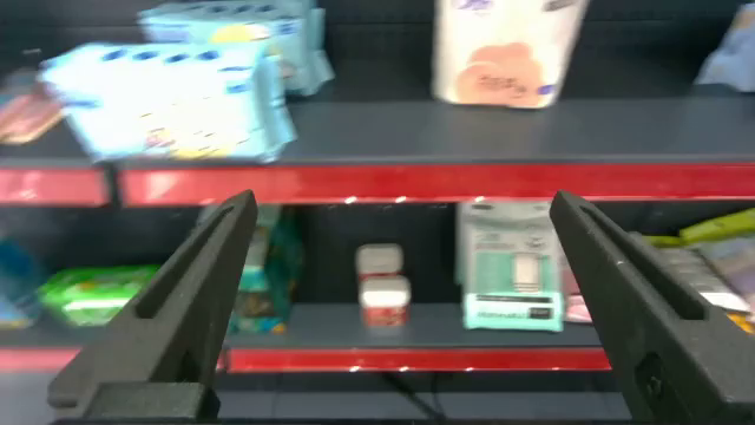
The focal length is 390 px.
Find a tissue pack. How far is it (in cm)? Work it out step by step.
Pixel: (179, 100)
Opposite edges: (60, 102), (283, 102)
Span in the image = 283 - 60 = 223 px
Actual span ≈ 21.8 cm
Depth = focal length * actual span / span in the image = 390 * 21.8 / 223 = 38.1 cm
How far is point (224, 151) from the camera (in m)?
0.407
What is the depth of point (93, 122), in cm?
39.5
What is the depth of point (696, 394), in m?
0.069
